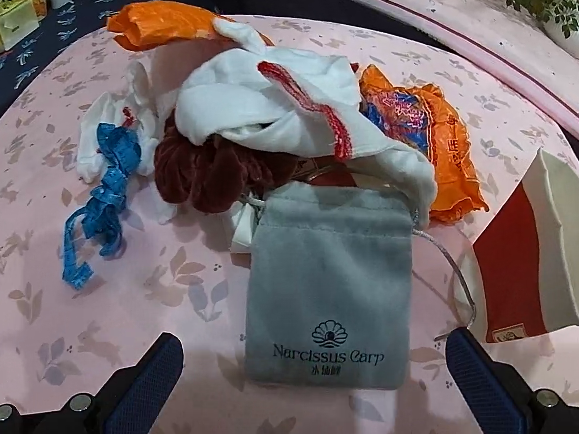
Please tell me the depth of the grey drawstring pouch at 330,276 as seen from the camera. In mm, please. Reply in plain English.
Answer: Relative to the camera, the grey drawstring pouch at 330,276 sits at a depth of 138 mm.
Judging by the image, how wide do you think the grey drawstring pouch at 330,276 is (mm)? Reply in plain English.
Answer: Edge to edge, the grey drawstring pouch at 330,276 spans 73 mm.
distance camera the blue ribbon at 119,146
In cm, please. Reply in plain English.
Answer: From where the picture was taken, the blue ribbon at 119,146 is about 16.5 cm away.
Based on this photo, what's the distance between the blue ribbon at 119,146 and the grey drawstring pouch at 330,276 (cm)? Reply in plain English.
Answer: Between the blue ribbon at 119,146 and the grey drawstring pouch at 330,276, the distance is 14.5 cm.
